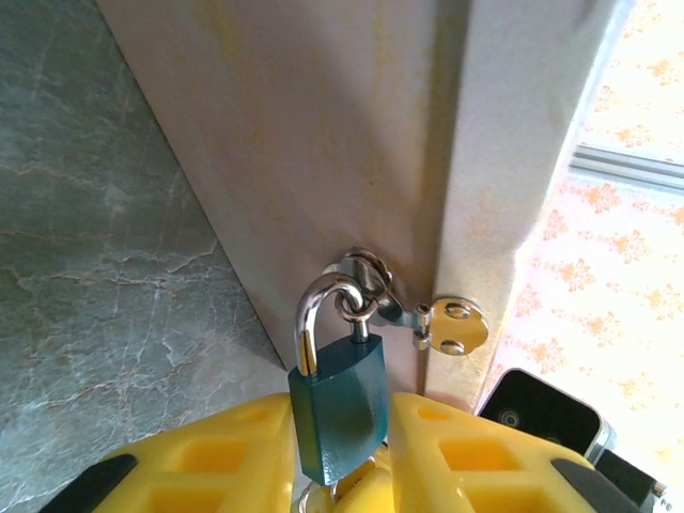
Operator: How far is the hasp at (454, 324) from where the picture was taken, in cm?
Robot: approx. 8.0 cm
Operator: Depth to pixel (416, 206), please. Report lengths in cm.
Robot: approx. 6.7 cm
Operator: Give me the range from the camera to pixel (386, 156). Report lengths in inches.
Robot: approx. 2.5 in
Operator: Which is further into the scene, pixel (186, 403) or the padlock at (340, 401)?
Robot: pixel (186, 403)
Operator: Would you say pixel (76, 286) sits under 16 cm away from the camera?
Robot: yes
